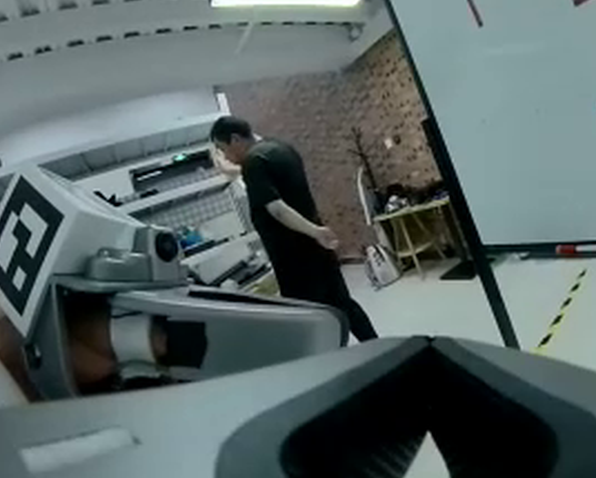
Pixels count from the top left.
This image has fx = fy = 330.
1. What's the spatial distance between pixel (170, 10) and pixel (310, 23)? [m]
1.61 metres
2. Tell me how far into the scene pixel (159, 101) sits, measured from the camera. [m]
About 3.74 metres.
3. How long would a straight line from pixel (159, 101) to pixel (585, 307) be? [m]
approx 4.39 metres
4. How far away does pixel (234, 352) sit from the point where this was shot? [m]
Looks like 0.15 metres.
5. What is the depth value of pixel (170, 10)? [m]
I'd say 2.38 metres.
